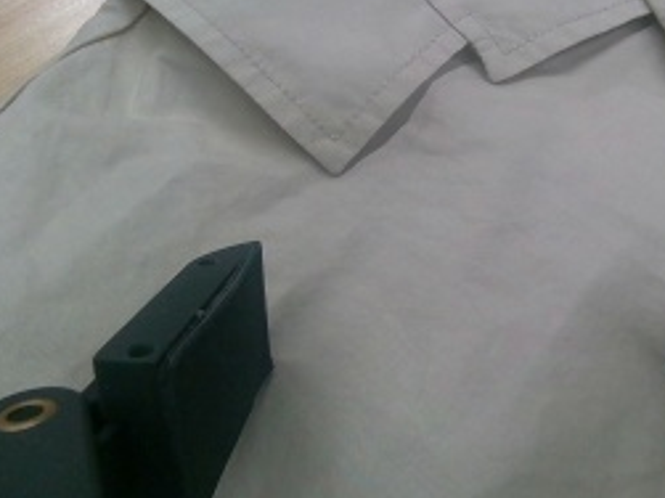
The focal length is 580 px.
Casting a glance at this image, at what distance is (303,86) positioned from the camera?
0.402ft

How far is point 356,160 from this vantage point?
0.403 ft

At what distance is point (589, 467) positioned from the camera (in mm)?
86

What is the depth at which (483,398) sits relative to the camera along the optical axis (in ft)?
0.309

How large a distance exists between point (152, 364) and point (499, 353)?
0.193 ft

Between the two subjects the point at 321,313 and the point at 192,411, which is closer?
the point at 192,411

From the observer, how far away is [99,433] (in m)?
0.066

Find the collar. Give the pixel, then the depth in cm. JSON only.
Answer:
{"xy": [388, 46], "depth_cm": 12.5}

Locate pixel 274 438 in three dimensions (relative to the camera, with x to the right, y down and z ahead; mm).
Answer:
(-9, 31, 97)

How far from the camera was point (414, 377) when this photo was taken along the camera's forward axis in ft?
0.321

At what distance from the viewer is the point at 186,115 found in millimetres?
132

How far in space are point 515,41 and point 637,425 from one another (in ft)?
0.279

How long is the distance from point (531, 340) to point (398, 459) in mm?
31

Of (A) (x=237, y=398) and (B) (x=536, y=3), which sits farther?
(B) (x=536, y=3)

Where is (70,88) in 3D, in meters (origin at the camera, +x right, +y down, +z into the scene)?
(-0.056, -0.035, 0.133)

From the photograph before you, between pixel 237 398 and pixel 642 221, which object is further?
pixel 642 221

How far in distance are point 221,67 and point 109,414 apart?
0.297 feet

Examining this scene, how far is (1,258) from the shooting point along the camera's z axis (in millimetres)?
112
